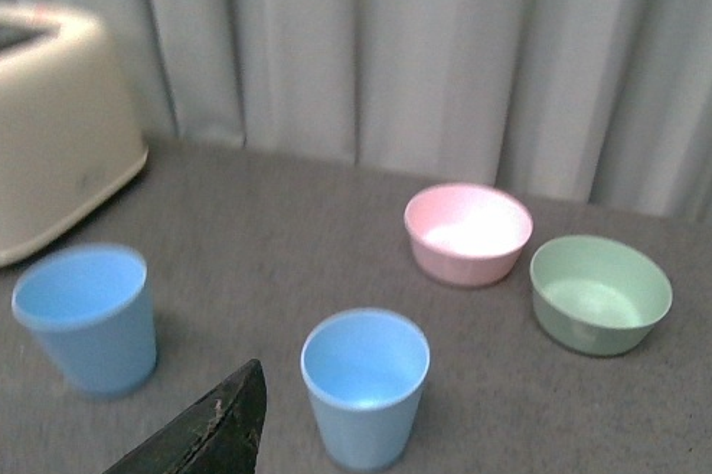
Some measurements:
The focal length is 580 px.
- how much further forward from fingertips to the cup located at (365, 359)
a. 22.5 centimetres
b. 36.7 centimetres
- a
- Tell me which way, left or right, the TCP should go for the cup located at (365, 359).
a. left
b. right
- a
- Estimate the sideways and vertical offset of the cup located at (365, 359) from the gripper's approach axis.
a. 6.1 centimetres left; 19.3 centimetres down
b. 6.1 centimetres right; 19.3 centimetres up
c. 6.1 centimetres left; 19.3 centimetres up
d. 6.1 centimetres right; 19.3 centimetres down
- a
